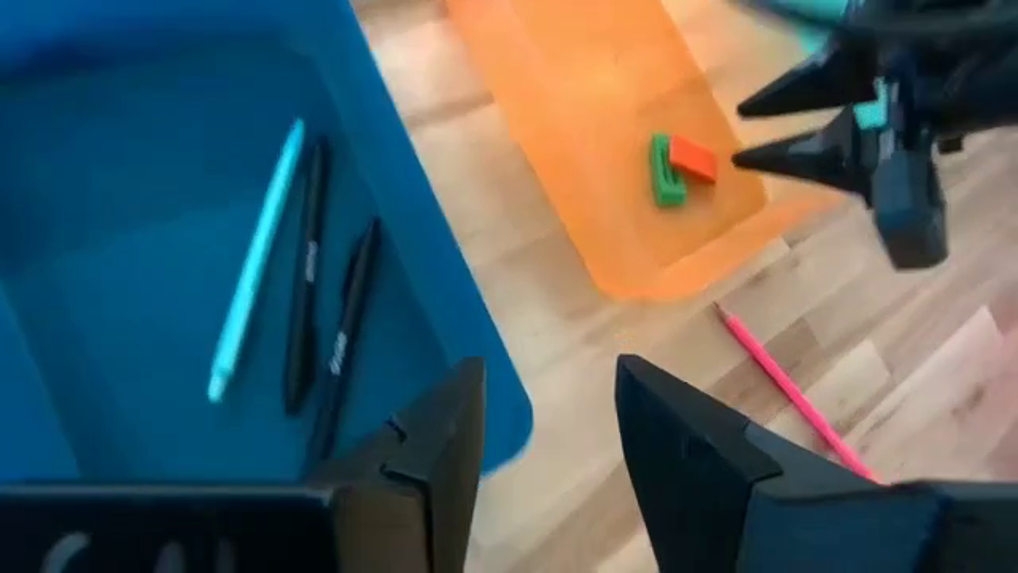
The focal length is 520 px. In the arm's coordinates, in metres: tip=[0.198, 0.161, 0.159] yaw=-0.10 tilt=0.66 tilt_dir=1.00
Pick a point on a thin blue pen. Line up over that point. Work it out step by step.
Thin blue pen: pixel (239, 317)
Where the gripper would land: (423, 401)
Gap right in the picture ≈ -0.091 m
Gap up in the picture ≈ 0.038 m
Picture right, in the arm's axes = (cos(yaw), sin(yaw)) = (cos(-0.10), sin(-0.10)) = (0.995, -0.100)
Picture up, in the arm's axes = (-sin(yaw), cos(yaw)) = (0.100, 0.995)
Move = gap right * picture right + gap up * picture up = -0.091 * (0.995, -0.100) + 0.038 * (0.100, 0.995) = (-0.087, 0.047) m
New position = tip + move = (0.198, 0.161) + (-0.087, 0.047) = (0.111, 0.208) m
Distance to move = sqrt((-0.087)^2 + 0.047^2) = 0.099 m
Lined up already (within 0.02 m)? 0.099 >= 0.02, so no
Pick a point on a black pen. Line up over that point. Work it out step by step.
Black pen: pixel (303, 355)
Where the gripper would land: (423, 401)
Gap right in the picture ≈ -0.061 m
Gap up in the picture ≈ 0.021 m
Picture right, in the arm's axes = (cos(yaw), sin(yaw)) = (cos(-0.10), sin(-0.10)) = (0.995, -0.100)
Picture up, in the arm's axes = (-sin(yaw), cos(yaw)) = (0.100, 0.995)
Move = gap right * picture right + gap up * picture up = -0.061 * (0.995, -0.100) + 0.021 * (0.100, 0.995) = (-0.059, 0.027) m
New position = tip + move = (0.198, 0.161) + (-0.059, 0.027) = (0.139, 0.188) m
Distance to move = sqrt((-0.059)^2 + 0.027^2) = 0.065 m
Lined up already (within 0.02 m)? 0.065 >= 0.02, so no
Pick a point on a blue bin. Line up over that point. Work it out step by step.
Blue bin: pixel (156, 89)
Where the gripper would land: (423, 401)
Gap right in the picture ≈ -0.141 m
Gap up in the picture ≈ 0.153 m
Picture right, in the arm's axes = (cos(yaw), sin(yaw)) = (cos(-0.10), sin(-0.10)) = (0.995, -0.100)
Picture up, in the arm's axes = (-sin(yaw), cos(yaw)) = (0.100, 0.995)
Move = gap right * picture right + gap up * picture up = -0.141 * (0.995, -0.100) + 0.153 * (0.100, 0.995) = (-0.125, 0.166) m
New position = tip + move = (0.198, 0.161) + (-0.125, 0.166) = (0.073, 0.327) m
Distance to move = sqrt((-0.125)^2 + 0.166^2) = 0.208 m
Lined up already (within 0.02 m)? 0.208 >= 0.02, so no
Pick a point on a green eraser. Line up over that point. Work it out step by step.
Green eraser: pixel (665, 177)
Where the gripper would land: (423, 401)
Gap right in the picture ≈ 0.156 m
Gap up in the picture ≈ 0.147 m
Picture right, in the arm's axes = (cos(yaw), sin(yaw)) = (cos(-0.10), sin(-0.10)) = (0.995, -0.100)
Picture up, in the arm's axes = (-sin(yaw), cos(yaw)) = (0.100, 0.995)
Move = gap right * picture right + gap up * picture up = 0.156 * (0.995, -0.100) + 0.147 * (0.100, 0.995) = (0.170, 0.131) m
New position = tip + move = (0.198, 0.161) + (0.170, 0.131) = (0.368, 0.292) m
Distance to move = sqrt(0.170^2 + 0.131^2) = 0.215 m
Lined up already (within 0.02 m)? 0.215 >= 0.02, so no
